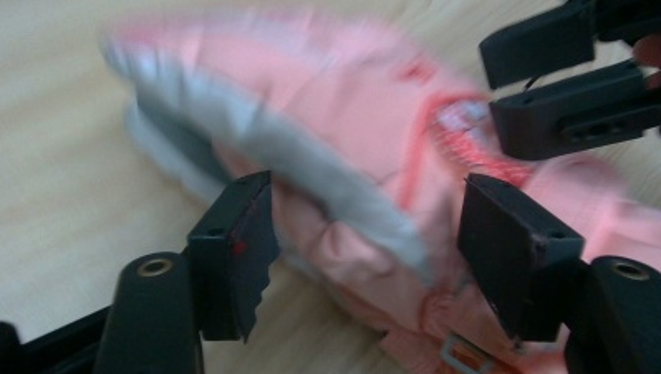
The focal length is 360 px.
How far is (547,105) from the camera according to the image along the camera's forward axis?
94 millimetres

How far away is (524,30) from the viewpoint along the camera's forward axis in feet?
0.46

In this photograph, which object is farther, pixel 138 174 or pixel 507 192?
pixel 138 174

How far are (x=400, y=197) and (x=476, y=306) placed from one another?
35 millimetres

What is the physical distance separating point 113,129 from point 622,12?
21.6 centimetres

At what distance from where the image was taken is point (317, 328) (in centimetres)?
14.6

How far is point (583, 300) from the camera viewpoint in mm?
65

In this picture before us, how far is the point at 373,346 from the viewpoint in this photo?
0.483ft

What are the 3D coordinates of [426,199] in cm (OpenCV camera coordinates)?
(2.8, 0.4, 10.4)

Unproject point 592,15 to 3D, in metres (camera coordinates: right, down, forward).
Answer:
(0.097, -0.064, 0.132)

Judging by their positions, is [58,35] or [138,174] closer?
[138,174]

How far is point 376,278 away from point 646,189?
0.21m

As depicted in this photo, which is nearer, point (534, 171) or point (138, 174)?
point (534, 171)

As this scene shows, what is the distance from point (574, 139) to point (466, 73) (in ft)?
0.50

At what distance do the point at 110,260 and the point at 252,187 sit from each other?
0.09 m

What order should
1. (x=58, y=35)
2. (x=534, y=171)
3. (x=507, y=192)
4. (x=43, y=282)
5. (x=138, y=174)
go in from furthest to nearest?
(x=58, y=35)
(x=138, y=174)
(x=43, y=282)
(x=534, y=171)
(x=507, y=192)

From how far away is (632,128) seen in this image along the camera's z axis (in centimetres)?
10.3

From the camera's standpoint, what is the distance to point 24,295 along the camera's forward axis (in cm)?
13.1

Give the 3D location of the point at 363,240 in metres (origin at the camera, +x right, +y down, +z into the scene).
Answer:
(0.010, 0.016, 0.104)

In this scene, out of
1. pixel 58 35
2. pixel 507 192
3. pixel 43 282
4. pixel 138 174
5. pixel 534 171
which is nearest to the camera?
pixel 507 192

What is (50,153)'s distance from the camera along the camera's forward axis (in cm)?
15.5

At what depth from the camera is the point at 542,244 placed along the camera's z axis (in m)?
0.07

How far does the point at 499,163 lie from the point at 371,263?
0.167 feet
